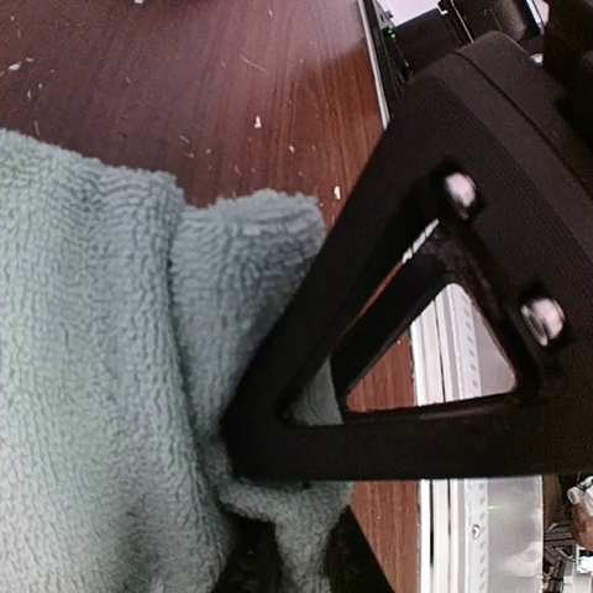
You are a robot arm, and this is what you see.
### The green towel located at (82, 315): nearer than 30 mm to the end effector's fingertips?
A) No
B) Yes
A

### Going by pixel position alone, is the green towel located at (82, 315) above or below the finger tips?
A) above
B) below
A

